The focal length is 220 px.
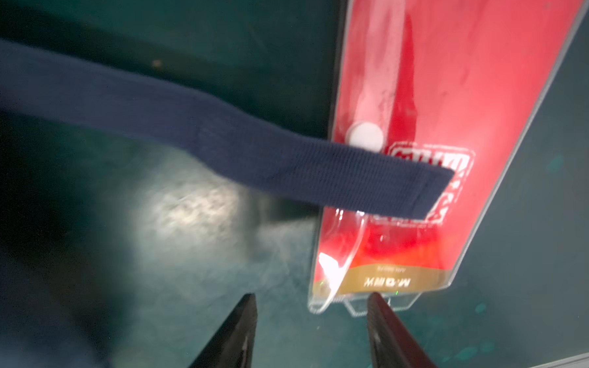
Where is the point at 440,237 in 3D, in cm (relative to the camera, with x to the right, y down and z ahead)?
(7.2, 2.5, 10.4)

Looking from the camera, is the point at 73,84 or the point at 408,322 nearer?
the point at 73,84

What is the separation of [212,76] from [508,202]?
145 millimetres

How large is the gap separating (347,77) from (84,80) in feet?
0.264

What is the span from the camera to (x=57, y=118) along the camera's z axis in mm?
74

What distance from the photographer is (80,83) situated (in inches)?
2.76

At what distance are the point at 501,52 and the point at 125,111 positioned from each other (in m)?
0.127

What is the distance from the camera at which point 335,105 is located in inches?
2.95

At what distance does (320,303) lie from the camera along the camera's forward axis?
4.71 inches

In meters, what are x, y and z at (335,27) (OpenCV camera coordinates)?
(0.013, -0.046, 0.068)

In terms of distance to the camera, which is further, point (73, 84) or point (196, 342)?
point (196, 342)

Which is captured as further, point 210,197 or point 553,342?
point 553,342

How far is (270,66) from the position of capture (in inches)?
2.84

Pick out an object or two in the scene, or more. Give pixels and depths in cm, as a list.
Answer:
- flat red blister pack (446,126): 8.0 cm

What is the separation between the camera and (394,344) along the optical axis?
6.1 cm

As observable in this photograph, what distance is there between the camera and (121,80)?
0.229 ft

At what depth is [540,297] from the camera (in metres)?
0.146
